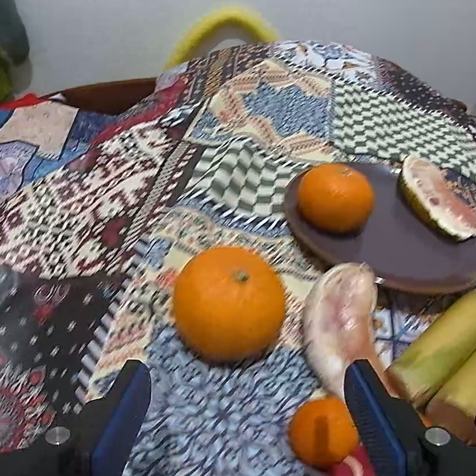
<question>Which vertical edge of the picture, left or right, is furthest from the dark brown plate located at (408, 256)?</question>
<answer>left</answer>
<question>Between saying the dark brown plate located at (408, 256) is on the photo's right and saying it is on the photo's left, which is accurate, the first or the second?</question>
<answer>the first</answer>
